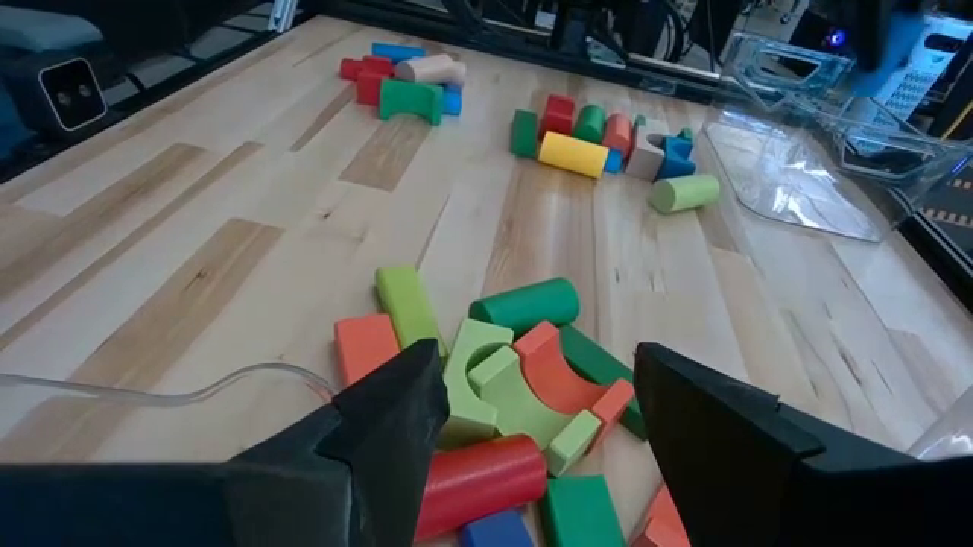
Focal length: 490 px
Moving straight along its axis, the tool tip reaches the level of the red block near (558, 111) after 16.0 inches.
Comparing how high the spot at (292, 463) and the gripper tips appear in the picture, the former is lower.
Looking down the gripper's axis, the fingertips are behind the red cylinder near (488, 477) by 2.5 inches.
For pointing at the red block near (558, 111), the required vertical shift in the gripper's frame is up.
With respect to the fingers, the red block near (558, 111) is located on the right.
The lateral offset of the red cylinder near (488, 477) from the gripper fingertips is 0.6 inches left.
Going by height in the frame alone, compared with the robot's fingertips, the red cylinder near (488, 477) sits lower.
